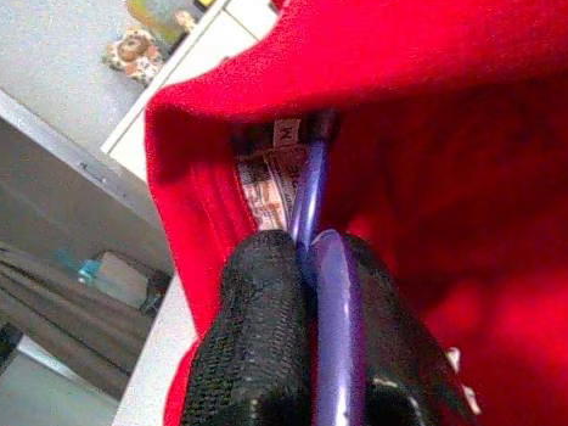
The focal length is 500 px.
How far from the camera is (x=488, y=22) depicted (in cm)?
7.7

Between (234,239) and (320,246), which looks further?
(234,239)

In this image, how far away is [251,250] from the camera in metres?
0.084

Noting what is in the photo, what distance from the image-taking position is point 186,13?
1146mm

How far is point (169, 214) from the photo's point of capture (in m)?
0.123

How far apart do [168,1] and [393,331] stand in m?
1.280

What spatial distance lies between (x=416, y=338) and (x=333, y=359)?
17 millimetres

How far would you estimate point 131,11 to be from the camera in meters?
1.182

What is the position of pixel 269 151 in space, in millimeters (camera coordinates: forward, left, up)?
(117, 4, 14)

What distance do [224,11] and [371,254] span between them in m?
0.971

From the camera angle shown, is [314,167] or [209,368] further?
[314,167]

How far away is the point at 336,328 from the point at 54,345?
50.70 inches

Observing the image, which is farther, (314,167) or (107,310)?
(107,310)

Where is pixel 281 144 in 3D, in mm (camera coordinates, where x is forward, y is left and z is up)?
(115, 1, 16)

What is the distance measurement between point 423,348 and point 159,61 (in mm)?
1205

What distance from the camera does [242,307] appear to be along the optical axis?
69mm

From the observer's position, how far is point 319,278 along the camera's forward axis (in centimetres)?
7.1

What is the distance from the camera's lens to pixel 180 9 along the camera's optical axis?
1.197 m

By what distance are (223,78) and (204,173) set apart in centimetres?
3.5

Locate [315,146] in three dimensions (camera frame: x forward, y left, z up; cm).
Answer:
(11.3, -0.7, 1.5)

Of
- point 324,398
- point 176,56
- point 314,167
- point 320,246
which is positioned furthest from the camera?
point 176,56

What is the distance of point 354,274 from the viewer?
6.7 cm

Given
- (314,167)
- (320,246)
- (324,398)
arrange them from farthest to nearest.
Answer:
(314,167)
(320,246)
(324,398)
